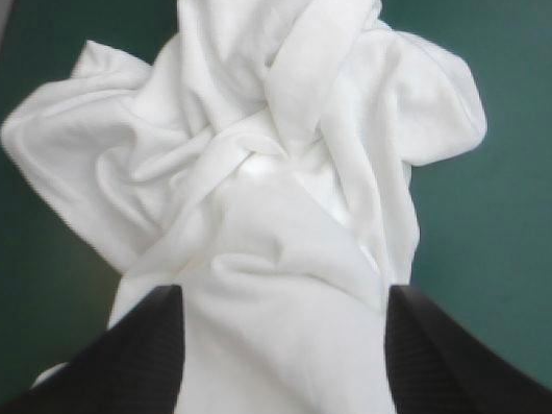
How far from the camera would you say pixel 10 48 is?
0.896 ft

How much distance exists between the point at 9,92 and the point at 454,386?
270mm

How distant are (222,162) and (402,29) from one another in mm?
107

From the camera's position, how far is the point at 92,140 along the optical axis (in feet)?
0.787

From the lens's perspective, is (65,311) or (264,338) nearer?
(264,338)

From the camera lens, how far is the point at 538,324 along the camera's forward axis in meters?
0.227

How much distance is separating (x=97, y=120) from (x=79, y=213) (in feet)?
0.170

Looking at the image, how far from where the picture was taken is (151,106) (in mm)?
238

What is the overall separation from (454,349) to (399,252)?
0.476 feet

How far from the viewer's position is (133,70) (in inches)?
9.82

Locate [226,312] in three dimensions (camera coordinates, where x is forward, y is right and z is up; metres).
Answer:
(0.203, -0.019, -0.041)

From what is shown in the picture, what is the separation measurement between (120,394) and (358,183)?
16.4cm

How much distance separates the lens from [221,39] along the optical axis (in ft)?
0.725

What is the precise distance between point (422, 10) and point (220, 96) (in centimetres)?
10.4

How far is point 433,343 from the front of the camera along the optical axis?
90mm

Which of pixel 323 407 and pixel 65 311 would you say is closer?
pixel 323 407

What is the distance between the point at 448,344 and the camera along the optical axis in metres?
0.090

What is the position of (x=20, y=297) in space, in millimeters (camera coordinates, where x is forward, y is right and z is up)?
(269, -130, -46)

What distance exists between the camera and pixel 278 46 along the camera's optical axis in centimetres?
21.5

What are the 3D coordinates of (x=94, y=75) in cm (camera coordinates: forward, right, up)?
(24.9, -8.8, 6.4)
